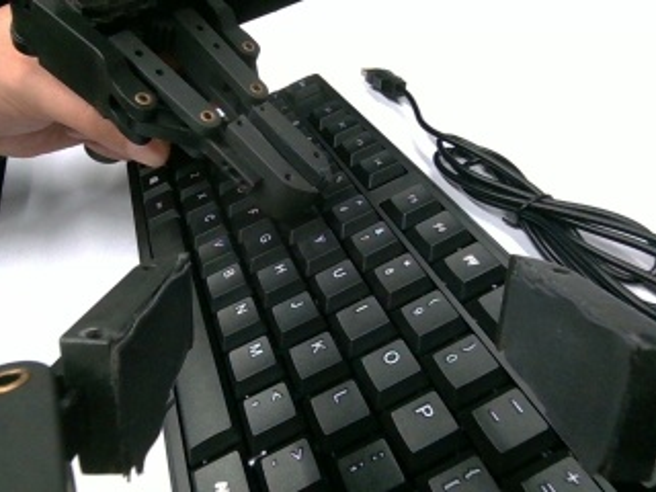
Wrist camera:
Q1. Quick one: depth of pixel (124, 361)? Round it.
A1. Depth: 6 centimetres.

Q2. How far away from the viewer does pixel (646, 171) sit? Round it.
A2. About 19 centimetres from the camera.

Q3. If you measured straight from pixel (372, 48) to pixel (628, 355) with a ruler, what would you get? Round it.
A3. My estimate is 30 centimetres.

